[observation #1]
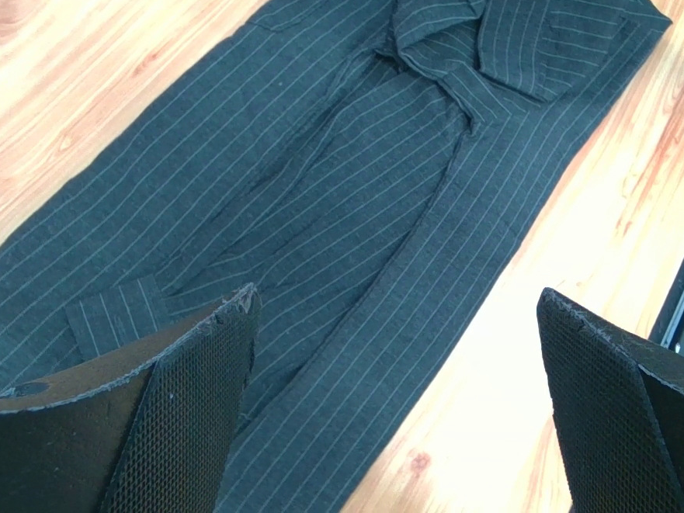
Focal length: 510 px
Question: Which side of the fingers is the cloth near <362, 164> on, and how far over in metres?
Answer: 0.029 m to the left

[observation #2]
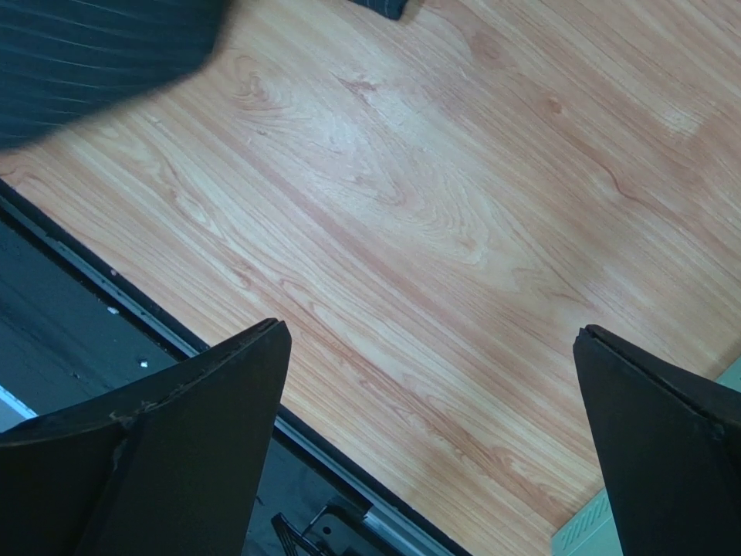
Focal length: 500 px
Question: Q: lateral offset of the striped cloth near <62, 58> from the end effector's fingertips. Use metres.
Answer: 0.223 m to the left

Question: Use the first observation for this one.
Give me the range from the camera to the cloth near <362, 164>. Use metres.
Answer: about 0.376 m

